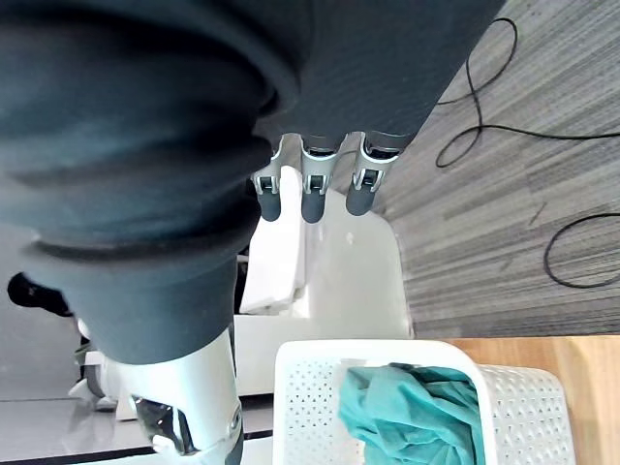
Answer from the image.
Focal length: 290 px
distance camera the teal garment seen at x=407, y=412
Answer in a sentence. The z-distance from the camera to the teal garment seen at x=407, y=412 is 26.8 centimetres.
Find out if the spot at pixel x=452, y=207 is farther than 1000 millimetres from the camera No.
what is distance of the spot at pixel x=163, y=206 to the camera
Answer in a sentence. The spot at pixel x=163, y=206 sits 4.7 centimetres from the camera.
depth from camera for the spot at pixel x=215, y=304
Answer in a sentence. Measured from the camera, the spot at pixel x=215, y=304 is 6.8 centimetres away.
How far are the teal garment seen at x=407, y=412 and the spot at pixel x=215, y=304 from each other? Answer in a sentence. From the teal garment seen at x=407, y=412 to the spot at pixel x=215, y=304 it is 27.0 centimetres.
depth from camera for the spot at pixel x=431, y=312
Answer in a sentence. Seen from the camera, the spot at pixel x=431, y=312 lies at a depth of 86.4 centimetres.
